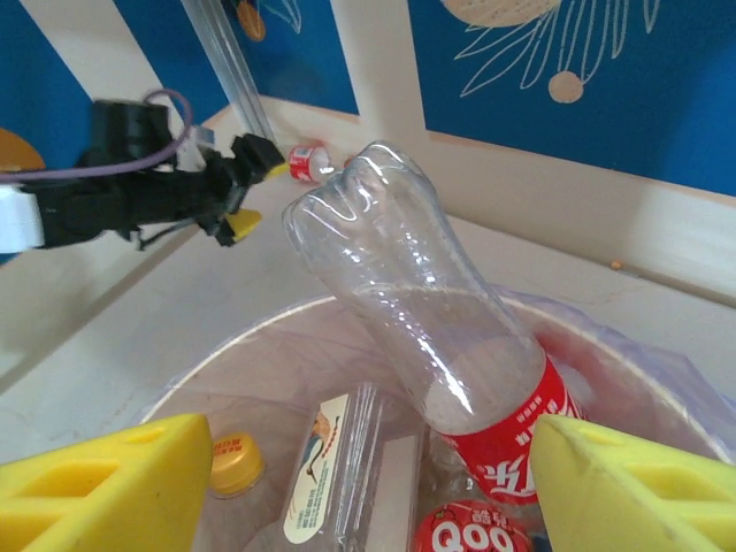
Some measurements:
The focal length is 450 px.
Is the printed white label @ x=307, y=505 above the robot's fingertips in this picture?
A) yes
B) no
B) no
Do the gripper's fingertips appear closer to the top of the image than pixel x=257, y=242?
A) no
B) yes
A) no
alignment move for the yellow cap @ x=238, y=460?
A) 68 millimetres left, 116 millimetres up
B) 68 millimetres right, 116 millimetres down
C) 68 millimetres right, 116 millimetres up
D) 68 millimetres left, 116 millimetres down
D) 68 millimetres left, 116 millimetres down
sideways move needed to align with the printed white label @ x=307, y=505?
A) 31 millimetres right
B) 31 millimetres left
B) 31 millimetres left
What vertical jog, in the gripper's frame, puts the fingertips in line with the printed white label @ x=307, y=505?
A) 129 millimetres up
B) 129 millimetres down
B) 129 millimetres down
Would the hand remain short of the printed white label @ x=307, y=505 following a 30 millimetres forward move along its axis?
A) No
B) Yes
B) Yes
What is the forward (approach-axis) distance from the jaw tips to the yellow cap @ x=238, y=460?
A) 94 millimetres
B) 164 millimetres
A) 94 millimetres
